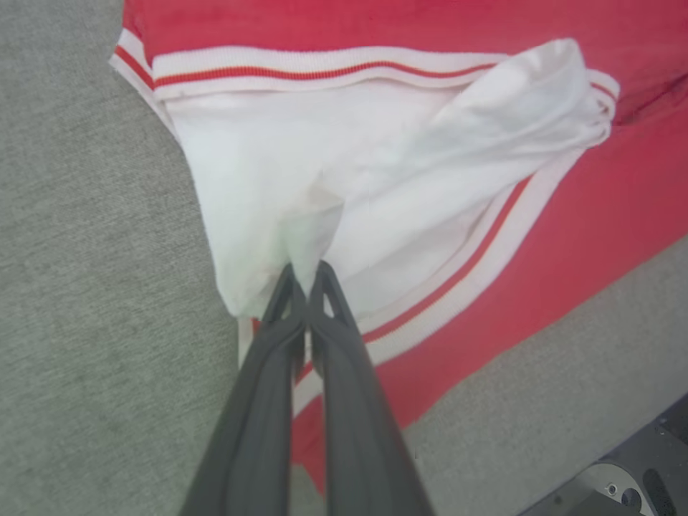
[INFO] closest to lens, the surface at x=516, y=402 or the surface at x=92, y=104: The surface at x=92, y=104
[INFO] distance from camera to the surface at x=585, y=456: 15.5 cm
[INFO] the surface at x=336, y=72 z distance from camera: 13.9 cm
[INFO] the surface at x=496, y=51 distance from viewpoint: 15.2 cm
[INFO] the surface at x=334, y=75 camera depth: 13.9 cm
